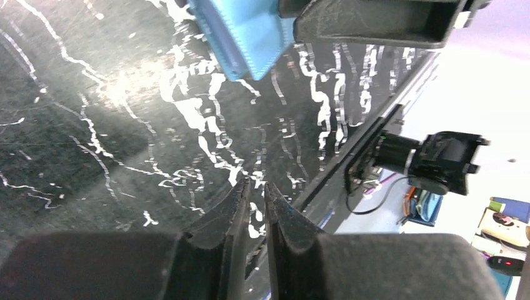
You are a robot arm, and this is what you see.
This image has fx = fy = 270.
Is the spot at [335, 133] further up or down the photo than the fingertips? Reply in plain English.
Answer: The spot at [335, 133] is further up in the photo.
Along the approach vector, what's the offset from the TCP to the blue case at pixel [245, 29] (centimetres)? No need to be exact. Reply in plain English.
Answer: 9 centimeters or so.
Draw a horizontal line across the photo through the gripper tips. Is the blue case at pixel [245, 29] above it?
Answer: Yes.
